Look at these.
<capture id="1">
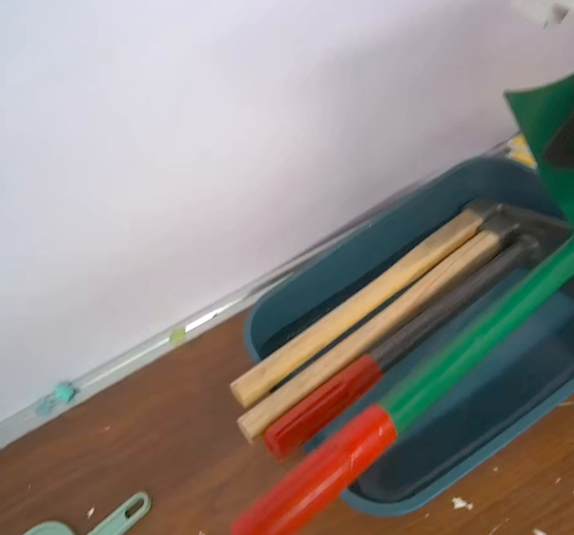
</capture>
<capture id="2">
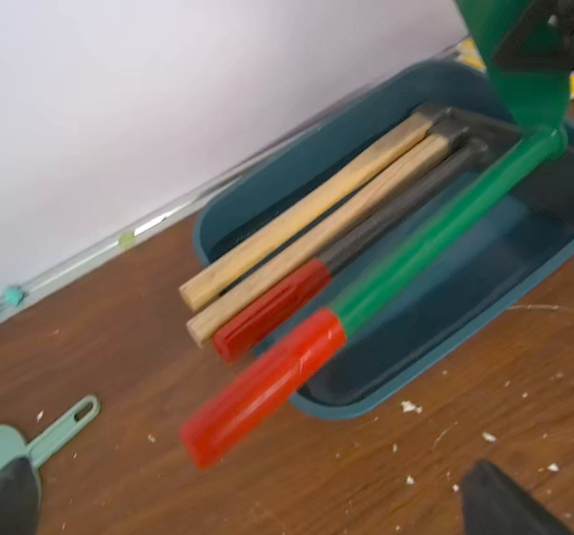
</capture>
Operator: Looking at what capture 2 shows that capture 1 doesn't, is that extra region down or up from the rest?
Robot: down
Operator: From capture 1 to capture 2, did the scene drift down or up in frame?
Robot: up
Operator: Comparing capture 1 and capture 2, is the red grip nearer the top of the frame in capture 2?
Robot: yes
